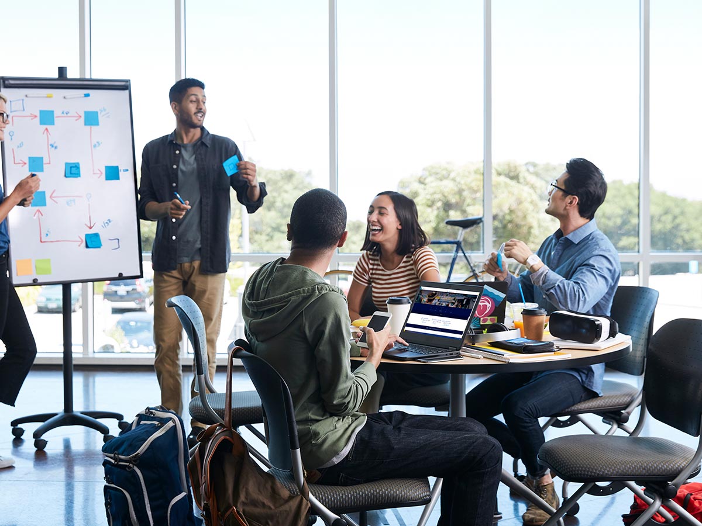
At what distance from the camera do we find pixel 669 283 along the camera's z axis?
6135mm

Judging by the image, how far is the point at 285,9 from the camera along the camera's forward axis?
6143 millimetres

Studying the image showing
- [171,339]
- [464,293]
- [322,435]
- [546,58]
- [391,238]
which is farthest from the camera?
[546,58]

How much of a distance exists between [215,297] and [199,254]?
0.25 metres

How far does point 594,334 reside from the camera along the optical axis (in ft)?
9.19

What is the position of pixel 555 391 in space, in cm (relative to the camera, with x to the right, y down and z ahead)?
(75, 47, 306)

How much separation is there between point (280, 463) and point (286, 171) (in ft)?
13.6

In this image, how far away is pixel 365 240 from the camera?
3785mm

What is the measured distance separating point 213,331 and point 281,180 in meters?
1.88

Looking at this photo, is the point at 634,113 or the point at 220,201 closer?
the point at 220,201

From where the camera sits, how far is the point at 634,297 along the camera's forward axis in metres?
3.44

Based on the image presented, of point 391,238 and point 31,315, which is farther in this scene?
point 31,315

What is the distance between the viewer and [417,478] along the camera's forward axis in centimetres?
233

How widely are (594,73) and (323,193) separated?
4.28 metres

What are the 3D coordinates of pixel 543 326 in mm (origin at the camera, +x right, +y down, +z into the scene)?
(659, 219, 2850)

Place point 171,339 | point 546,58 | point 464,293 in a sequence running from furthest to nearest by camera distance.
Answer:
1. point 546,58
2. point 171,339
3. point 464,293

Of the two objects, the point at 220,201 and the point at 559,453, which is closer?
the point at 559,453

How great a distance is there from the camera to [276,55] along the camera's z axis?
6163 mm

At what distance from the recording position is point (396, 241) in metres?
3.67

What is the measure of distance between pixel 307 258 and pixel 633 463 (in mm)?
1121

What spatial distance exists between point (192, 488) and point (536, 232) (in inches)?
167

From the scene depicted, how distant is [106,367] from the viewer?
20.3 feet

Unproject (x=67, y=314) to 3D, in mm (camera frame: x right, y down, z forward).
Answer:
(-1570, 284, 4622)
